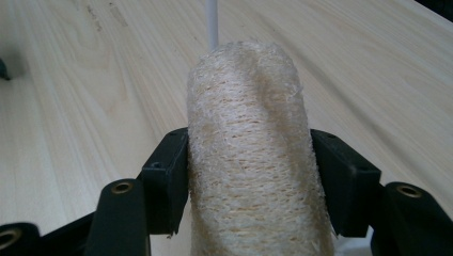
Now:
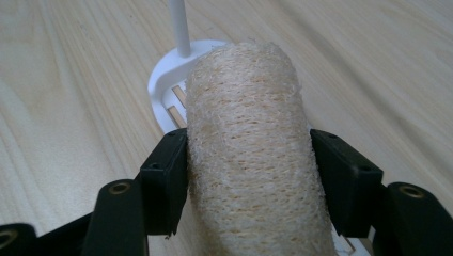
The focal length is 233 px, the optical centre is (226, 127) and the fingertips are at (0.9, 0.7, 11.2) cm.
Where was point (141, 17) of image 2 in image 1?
[182, 51]
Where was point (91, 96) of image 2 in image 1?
[148, 105]
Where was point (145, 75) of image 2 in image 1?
[185, 91]
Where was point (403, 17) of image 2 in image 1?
[379, 52]
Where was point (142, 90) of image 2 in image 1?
[183, 101]
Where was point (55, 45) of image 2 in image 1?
[123, 70]
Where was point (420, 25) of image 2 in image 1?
[393, 57]
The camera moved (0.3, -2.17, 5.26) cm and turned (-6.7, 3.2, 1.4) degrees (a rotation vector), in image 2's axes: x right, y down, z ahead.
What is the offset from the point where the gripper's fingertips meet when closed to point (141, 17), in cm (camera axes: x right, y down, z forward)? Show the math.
Match in image 1: (182, 51)
Lens distortion: small
Corrected for the turn = (182, 51) rotated by (6.7, -3.2, -1.4) degrees = (164, 20)
Parallax in x = 164 − 141 = 23 px
Pixels from centre = 164 − 226 = -62 px
Depth = (focal length × move right − pixels from centre × move ahead) ÷ parallax = (233 × 0.3 − (-62) × 5.26) ÷ 23 = (69.9 − (-326.12)) ÷ 23 = 396.02 ÷ 23 = 17.2 cm
Right of the camera = (x − centre x) × depth ÷ focal length = (141 − 226) × 17.2 ÷ 233 = -6.3 cm
Down from the camera = (y − centre y) × depth ÷ focal length = (17 − 127) × 17.2 ÷ 233 = -8.1 cm
From the fingertips = (right, down, depth) − fingertips = (-6.3, -8.1, 17.2) − (0.9, 0.7, 11.2) = (-7.2, -8.8, 6.0) cm
Between the fingers? no
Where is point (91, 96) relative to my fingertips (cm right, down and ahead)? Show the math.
Match in image 1: (148, 105)
Lens distortion: small
Corrected for the turn = (148, 105) rotated by (6.7, -3.2, -1.4) degrees = (131, 78)
Parallax in x = 131 − 91 = 40 px
Pixels from centre = 131 − 226 = -95 px
Depth = (focal length × move right − pixels from centre × move ahead) ÷ parallax = (233 × 0.3 − (-95) × 5.26) ÷ 40 = (69.9 − (-499.7)) ÷ 40 = 569.6 ÷ 40 = 14.2 cm
Right of the camera = (x − centre x) × depth ÷ focal length = (91 − 226) × 14.2 ÷ 233 = -8.2 cm
Down from the camera = (y − centre y) × depth ÷ focal length = (96 − 127) × 14.2 ÷ 233 = -1.9 cm
From the fingertips = (right, down, depth) − fingertips = (-8.2, -1.9, 14.2) − (0.9, 0.7, 11.2) = (-9.1, -2.6, 3.0) cm
Between the fingers? no
